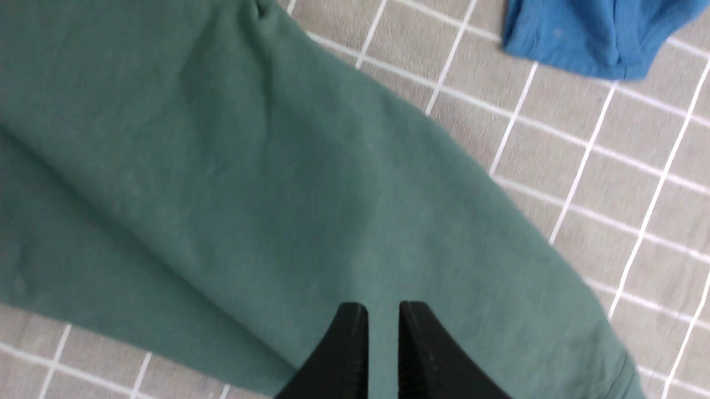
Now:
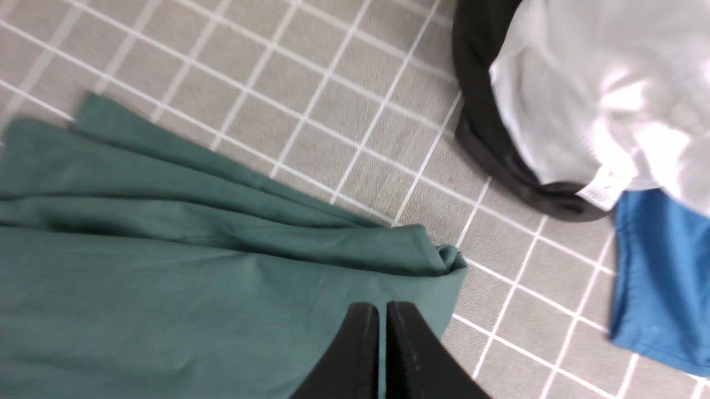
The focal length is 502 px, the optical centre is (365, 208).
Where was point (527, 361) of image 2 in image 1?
[405, 83]
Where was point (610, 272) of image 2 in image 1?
out of view
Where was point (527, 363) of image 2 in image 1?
[406, 85]
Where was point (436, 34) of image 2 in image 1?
out of view
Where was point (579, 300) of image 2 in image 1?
[466, 4]
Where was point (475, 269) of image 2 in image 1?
out of view
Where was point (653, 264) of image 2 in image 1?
out of view
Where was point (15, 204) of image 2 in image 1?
out of view
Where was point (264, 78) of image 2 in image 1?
out of view
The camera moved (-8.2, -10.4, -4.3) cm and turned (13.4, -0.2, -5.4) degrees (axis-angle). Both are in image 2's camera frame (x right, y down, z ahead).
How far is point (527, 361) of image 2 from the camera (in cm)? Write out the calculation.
In image 1: (405, 83)
Lens distortion: small
Corrected for the turn = (405, 83) rotated by (-13.4, 0.2, 5.4) degrees = (411, 207)
Disparity in y = 207 - 361 = -154 px
Pixels from centre = 207 - 208 = -1 px
Depth = (focal length · move down - pixels from centre · move ahead) / disparity = (502 · (-10.4) - (-1) · (-4.3)) / (-154) = (-5220.8 - 4.3) / (-154) = -5225.1 / (-154) = 33.9 cm
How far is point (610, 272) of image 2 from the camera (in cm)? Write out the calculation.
In image 1: out of view, so can't triangulate
Depth by eye ≈ 35.2 cm
